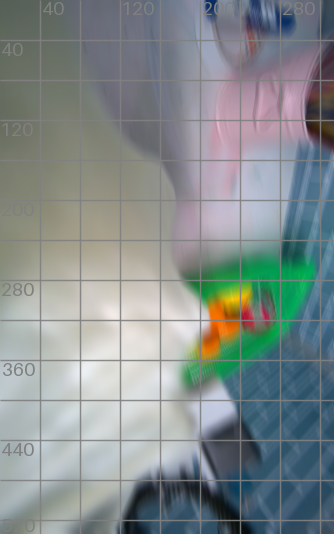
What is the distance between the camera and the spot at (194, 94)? 252 millimetres.
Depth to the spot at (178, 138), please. 266 millimetres.
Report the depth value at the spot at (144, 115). 235 millimetres.
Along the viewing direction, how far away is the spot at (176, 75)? 234 millimetres.
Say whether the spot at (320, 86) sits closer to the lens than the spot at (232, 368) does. Yes.
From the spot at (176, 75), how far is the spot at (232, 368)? 558 millimetres.
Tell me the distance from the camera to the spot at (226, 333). 457 millimetres.
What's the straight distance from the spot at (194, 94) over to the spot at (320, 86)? 135 millimetres.
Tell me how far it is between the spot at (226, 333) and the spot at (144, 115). 461 millimetres.
